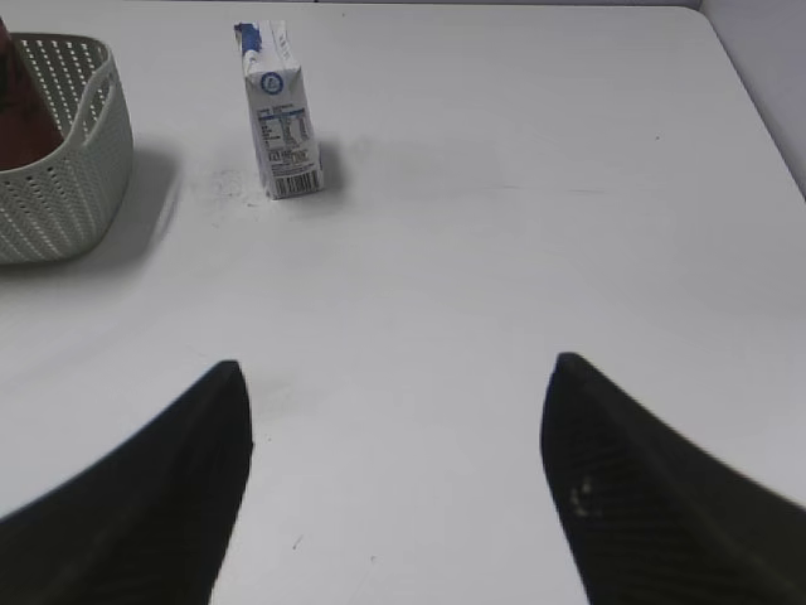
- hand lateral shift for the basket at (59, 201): 197 millimetres to the left.
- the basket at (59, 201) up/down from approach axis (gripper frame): 38 millimetres down.
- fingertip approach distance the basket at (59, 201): 262 millimetres.
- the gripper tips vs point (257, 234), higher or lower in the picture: Lower.
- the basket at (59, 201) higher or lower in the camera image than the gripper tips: Higher.
